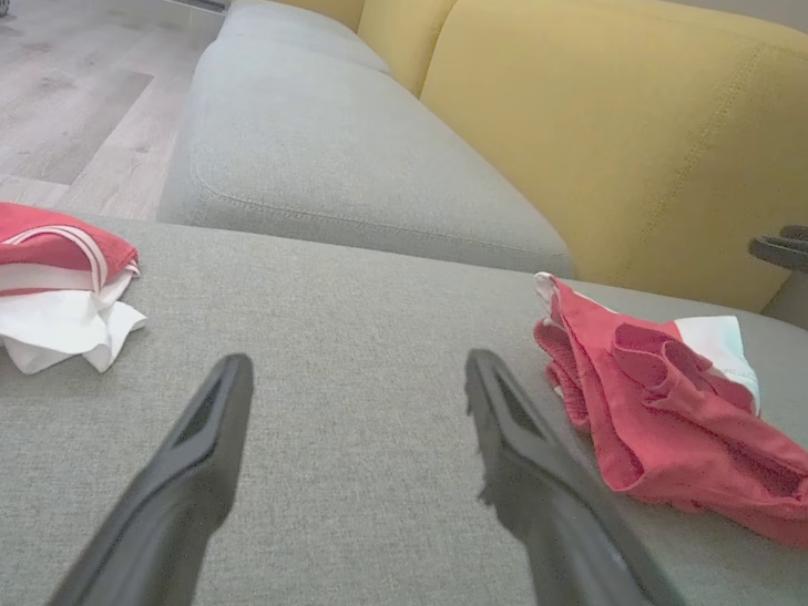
Q: I'd like the real length of the red garment near <693, 454>, please.
A: About 18.8 centimetres.
Q: Distance of the yellow backrest near <673, 119> from the lens?
A: About 69.9 centimetres.
